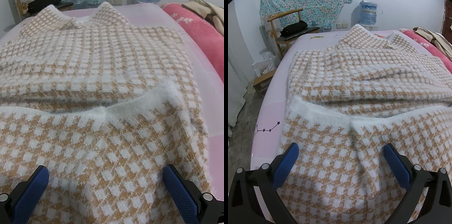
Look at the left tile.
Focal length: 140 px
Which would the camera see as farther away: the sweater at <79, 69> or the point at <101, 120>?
The sweater at <79, 69>.
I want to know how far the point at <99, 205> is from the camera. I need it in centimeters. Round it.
8 centimeters.
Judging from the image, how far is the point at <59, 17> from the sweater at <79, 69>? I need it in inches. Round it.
9 inches.
